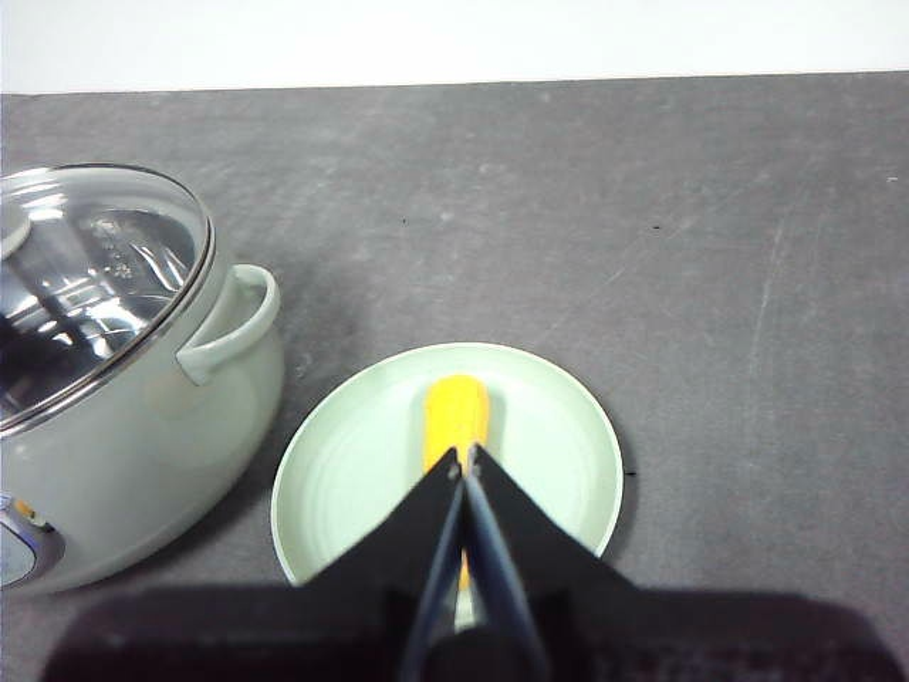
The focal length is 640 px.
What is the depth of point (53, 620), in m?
0.36
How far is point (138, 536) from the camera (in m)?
0.34
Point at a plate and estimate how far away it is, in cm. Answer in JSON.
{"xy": [341, 476], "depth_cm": 39.4}
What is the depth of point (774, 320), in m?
0.44
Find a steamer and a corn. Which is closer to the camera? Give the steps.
Steamer: pixel (98, 412), depth ≈ 29.6 cm
Corn: pixel (458, 412), depth ≈ 37.3 cm
Comparison: 29.6 < 37.3
Closer to the camera: steamer
